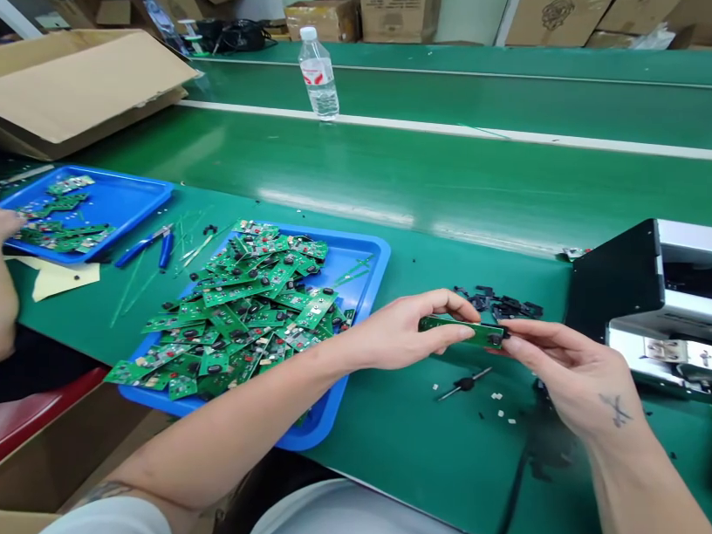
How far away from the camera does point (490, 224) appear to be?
46.0 cm

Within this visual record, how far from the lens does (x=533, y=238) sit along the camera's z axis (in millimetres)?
438

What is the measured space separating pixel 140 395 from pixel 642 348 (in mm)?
536

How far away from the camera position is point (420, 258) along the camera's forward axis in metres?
0.429

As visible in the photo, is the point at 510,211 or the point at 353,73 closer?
the point at 510,211

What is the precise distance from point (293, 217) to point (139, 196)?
0.354 metres

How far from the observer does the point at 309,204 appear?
0.517 metres

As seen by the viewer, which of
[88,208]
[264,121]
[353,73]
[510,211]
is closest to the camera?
[510,211]

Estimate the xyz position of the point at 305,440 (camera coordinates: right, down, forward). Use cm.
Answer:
(-5.0, 23.2, 30.1)

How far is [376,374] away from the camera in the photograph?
13.45 inches

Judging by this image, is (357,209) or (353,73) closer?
(357,209)

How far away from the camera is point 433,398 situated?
327 mm

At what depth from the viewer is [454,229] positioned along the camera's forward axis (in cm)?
45.8

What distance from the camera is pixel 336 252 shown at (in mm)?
442

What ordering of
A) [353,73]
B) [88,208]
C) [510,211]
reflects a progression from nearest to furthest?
[510,211] → [88,208] → [353,73]

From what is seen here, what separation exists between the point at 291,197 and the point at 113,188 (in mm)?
412

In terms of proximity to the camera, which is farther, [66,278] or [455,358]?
[66,278]

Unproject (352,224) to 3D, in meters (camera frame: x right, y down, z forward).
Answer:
(-0.006, -0.101, 0.480)

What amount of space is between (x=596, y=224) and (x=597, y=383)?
384mm

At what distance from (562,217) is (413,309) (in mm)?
400

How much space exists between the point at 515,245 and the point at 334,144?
0.510m

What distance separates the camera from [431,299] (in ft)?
0.863

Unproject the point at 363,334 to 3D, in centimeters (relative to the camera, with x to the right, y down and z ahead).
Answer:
(0.7, 7.6, 24.4)
